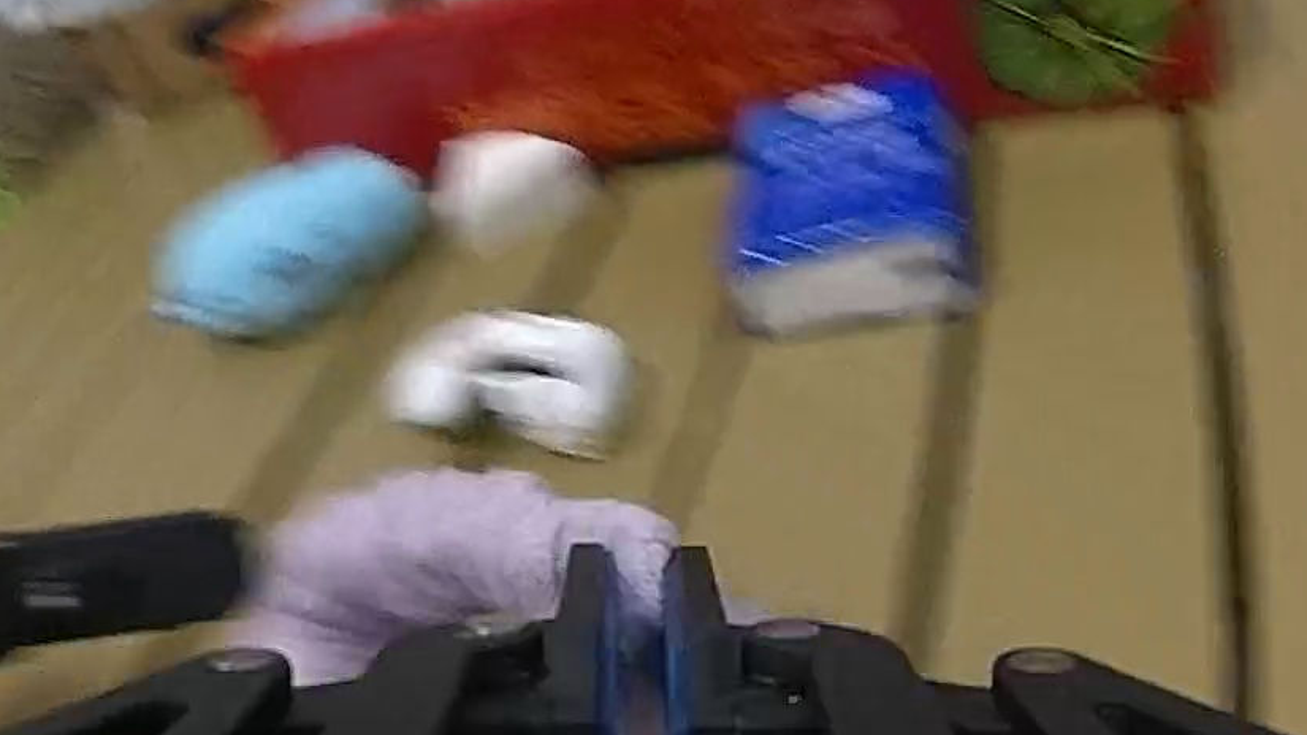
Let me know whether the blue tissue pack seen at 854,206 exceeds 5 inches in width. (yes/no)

no

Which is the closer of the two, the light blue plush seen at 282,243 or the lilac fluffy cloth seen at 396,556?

the lilac fluffy cloth

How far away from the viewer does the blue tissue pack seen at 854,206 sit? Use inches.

10.8 inches

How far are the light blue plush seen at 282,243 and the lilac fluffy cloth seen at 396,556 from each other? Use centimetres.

19.7 centimetres

